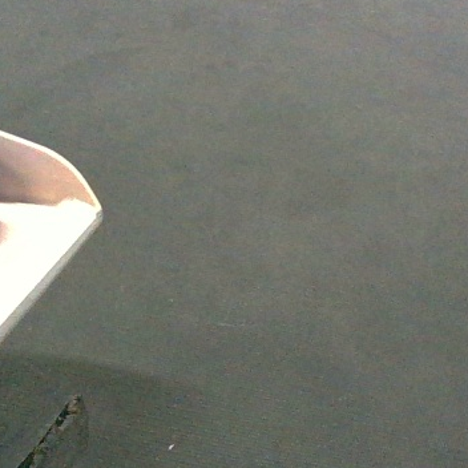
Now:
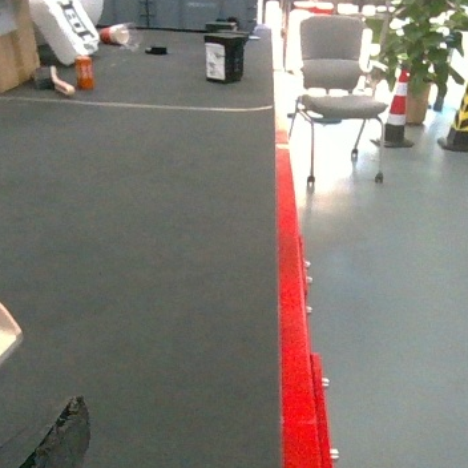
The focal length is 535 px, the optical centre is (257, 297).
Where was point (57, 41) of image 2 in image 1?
out of view
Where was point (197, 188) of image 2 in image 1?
[398, 48]
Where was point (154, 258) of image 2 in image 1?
[378, 139]
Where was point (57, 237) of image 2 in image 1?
[261, 97]
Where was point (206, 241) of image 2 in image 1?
[429, 123]
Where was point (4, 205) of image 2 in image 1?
[189, 46]
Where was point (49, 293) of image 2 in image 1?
[278, 171]
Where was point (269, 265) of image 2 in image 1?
out of view
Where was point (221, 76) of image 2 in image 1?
out of view
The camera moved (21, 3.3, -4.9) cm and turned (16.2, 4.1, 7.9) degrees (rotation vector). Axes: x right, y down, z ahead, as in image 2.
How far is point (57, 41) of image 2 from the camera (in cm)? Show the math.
Match in image 1: out of view, so can't triangulate
Depth by eye: about 171.6 cm
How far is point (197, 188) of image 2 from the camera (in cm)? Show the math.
Match in image 1: (398, 48)
Lens distortion: small
Without the rotation = (398, 48) rotated by (-16.2, -4.1, -7.9) degrees = (325, 204)
Disparity in x = 325 - 197 = 128 px
Pixels from centre = 325 - 257 = 68 px
Depth = (focal length * move right - pixels from centre * move ahead) / disparity = (535 * 21 - 68 * (-4.9)) / 128 = (11235 - (-333.2)) / 128 = 11568.2 / 128 = 90.4 cm
